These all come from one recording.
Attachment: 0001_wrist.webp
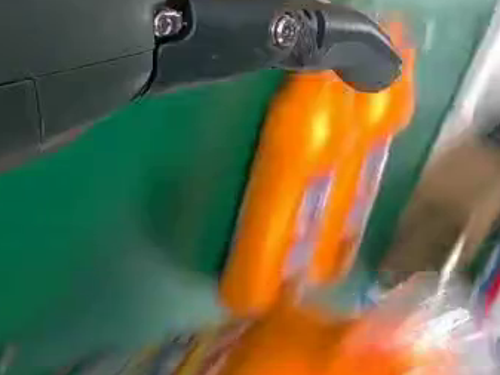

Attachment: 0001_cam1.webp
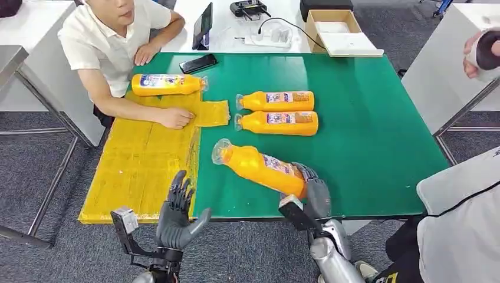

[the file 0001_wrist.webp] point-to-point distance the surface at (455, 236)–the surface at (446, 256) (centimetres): 3.8
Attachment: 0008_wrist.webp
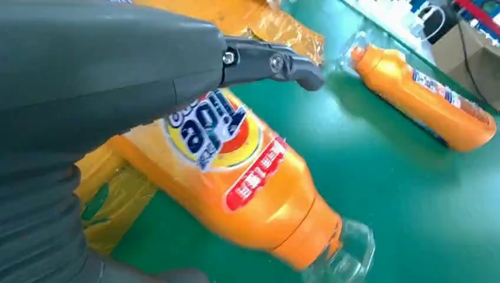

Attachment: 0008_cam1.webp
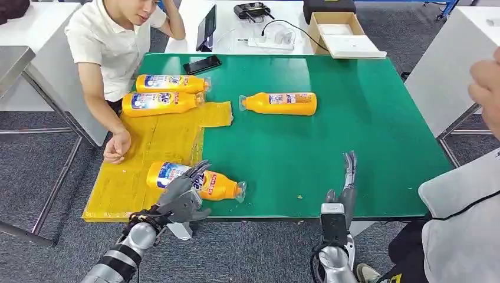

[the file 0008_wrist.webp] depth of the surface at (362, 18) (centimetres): 65.1
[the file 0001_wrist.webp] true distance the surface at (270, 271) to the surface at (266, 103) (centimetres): 14.7
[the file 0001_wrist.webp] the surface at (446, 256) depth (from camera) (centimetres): 97.6
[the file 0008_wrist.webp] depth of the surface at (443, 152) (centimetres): 44.1
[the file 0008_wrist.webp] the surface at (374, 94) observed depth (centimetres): 44.3
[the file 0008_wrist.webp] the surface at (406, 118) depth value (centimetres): 44.8
